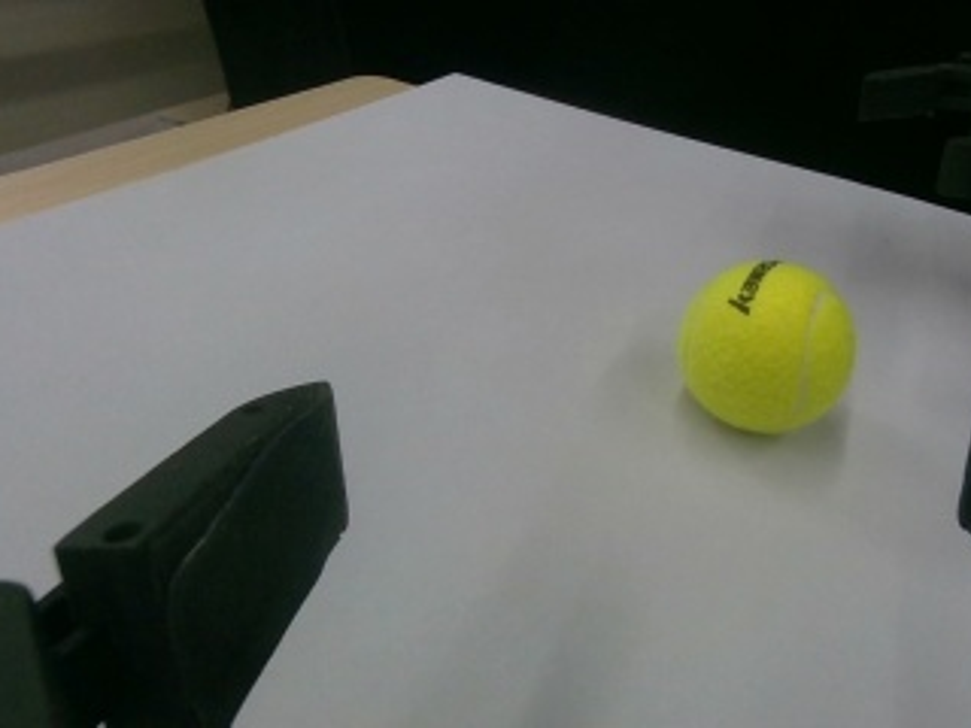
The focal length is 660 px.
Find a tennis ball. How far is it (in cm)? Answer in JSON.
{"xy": [766, 332], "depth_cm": 22.6}
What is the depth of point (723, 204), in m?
0.43
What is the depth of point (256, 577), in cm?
7.0
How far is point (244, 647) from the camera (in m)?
0.07
